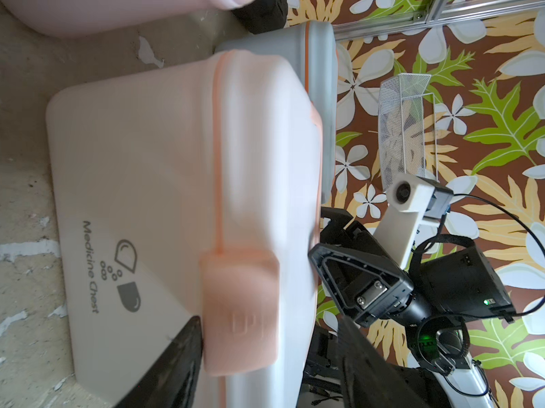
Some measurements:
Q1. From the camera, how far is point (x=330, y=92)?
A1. 28.2 centimeters

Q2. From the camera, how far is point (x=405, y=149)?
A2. 67.7 centimeters

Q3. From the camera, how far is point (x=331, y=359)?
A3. 43.8 centimeters

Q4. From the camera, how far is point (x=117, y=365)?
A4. 14.6 centimeters

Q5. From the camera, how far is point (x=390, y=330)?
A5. 69.2 centimeters

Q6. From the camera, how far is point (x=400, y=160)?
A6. 68.1 centimeters

